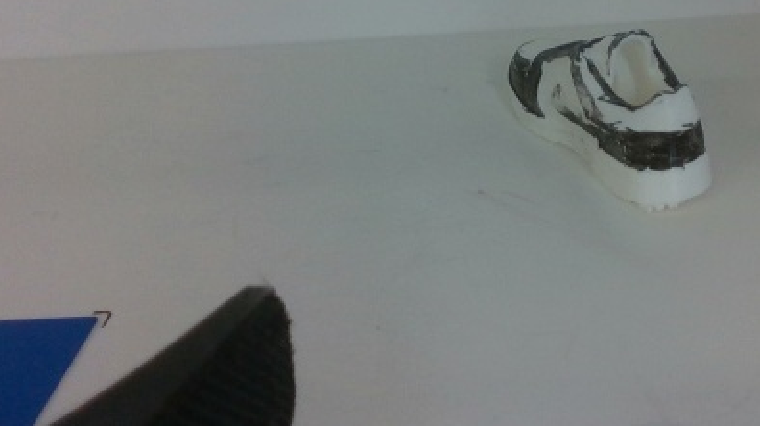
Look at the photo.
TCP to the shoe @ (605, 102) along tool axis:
30 centimeters
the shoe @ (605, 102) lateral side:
right
